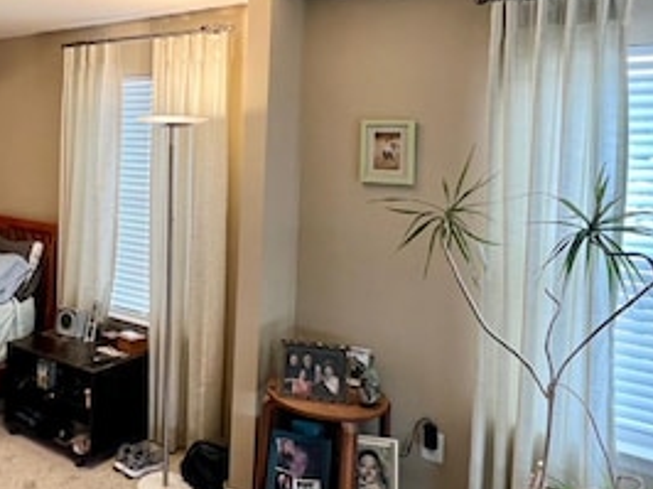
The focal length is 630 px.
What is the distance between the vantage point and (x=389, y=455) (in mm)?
2908

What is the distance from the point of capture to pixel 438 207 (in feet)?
9.73

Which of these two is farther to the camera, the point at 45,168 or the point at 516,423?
the point at 45,168

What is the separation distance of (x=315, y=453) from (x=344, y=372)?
1.15 feet

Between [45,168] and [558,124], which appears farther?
[45,168]

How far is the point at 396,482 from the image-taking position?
9.45ft

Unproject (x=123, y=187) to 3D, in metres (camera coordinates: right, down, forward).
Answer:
(-1.24, -0.34, 3.65)

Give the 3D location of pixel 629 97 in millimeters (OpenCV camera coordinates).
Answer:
(1054, -567, 2611)

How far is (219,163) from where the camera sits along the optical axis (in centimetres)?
328

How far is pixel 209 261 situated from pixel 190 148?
24.0 inches

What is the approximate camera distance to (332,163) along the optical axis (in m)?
3.13

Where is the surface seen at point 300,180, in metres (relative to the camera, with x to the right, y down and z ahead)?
(-0.16, -0.33, 3.19)

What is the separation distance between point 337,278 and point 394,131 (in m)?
0.75

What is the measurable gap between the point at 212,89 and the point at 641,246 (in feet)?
6.44

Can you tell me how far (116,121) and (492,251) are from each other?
2.17m

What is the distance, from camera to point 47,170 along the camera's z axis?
398cm

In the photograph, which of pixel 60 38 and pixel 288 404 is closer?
pixel 288 404

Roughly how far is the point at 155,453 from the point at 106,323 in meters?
0.82

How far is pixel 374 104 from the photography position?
3.02 meters

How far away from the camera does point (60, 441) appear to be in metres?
3.40

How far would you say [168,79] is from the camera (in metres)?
3.32
